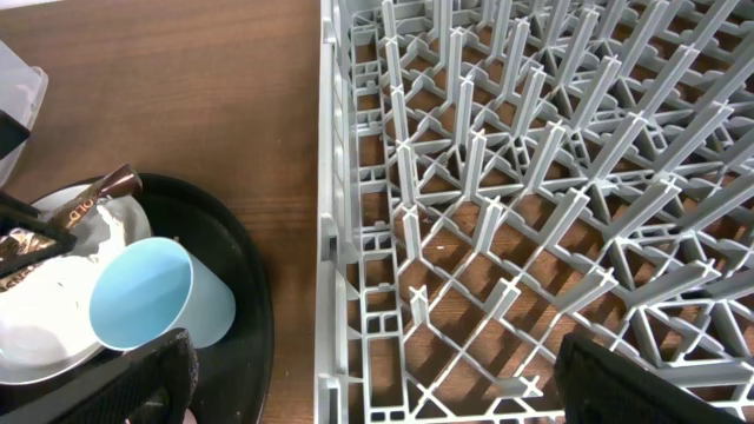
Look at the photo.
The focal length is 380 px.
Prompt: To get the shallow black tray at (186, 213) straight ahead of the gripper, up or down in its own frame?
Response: down

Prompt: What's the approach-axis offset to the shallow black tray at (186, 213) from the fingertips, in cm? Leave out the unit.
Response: 27

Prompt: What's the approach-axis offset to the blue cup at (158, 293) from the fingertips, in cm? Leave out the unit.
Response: 18

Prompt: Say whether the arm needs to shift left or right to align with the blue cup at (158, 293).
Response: left

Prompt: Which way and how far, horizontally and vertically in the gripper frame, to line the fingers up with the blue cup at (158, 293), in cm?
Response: 17 left, then 12 down

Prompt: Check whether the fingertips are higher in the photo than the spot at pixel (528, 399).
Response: yes

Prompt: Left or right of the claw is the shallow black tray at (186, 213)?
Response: left

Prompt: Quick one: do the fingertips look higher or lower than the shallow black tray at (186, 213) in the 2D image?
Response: lower

